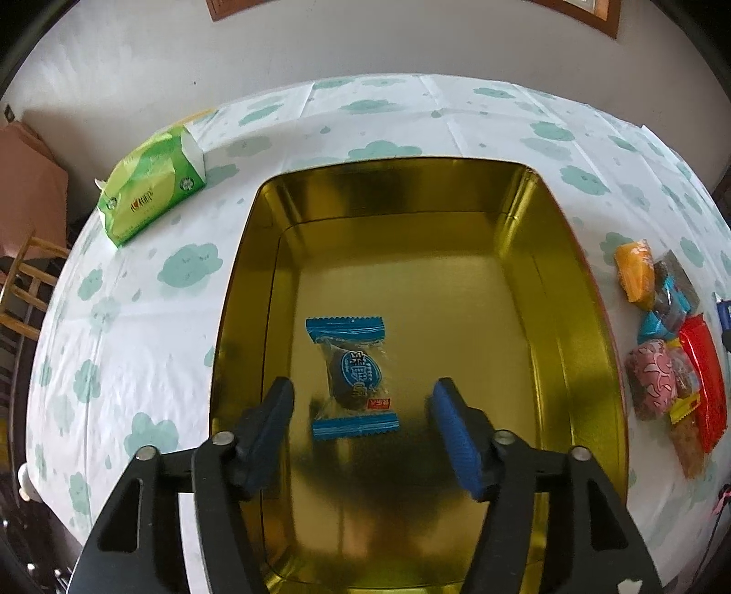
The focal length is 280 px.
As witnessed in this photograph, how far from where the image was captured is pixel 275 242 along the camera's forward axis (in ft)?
0.537

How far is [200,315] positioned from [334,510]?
154mm

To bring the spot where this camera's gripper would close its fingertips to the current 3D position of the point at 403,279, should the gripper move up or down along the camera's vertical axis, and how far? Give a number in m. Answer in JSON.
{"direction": "up", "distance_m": 0.054}

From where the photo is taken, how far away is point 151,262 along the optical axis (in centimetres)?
21.0

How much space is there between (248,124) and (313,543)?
17.44 inches

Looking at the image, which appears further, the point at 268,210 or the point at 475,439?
the point at 268,210

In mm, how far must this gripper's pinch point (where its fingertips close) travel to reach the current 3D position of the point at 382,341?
30

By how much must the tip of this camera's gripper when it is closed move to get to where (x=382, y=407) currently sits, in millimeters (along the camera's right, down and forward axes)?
(9, 12, 0)

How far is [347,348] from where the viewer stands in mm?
135

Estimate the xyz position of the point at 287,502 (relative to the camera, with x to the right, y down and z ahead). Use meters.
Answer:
(-0.041, 0.102, 0.121)

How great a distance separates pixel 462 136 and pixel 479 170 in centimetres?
12.9

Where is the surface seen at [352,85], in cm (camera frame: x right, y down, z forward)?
(-1.6, -33.7, 32.2)

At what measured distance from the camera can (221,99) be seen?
0.829 m

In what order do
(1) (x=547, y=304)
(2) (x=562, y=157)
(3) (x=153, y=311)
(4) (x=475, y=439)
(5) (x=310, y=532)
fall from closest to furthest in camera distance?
(4) (x=475, y=439)
(5) (x=310, y=532)
(1) (x=547, y=304)
(3) (x=153, y=311)
(2) (x=562, y=157)

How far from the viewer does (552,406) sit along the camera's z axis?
0.127m

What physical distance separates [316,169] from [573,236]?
5.89 inches

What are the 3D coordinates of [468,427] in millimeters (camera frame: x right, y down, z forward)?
(34, 38, 81)

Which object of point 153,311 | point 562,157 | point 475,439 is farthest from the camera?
point 562,157

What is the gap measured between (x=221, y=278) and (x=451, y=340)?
163mm

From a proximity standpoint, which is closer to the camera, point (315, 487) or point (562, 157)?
point (315, 487)

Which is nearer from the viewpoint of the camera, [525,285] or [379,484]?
[379,484]

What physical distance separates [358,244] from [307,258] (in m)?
0.035

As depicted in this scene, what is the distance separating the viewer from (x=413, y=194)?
166 millimetres

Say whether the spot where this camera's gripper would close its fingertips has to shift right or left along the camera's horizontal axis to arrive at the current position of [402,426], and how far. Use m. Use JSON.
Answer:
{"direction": "right", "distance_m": 0.020}

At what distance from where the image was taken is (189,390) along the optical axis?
0.154m

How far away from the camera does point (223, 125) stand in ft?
1.042

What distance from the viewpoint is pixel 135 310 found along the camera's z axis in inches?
7.41
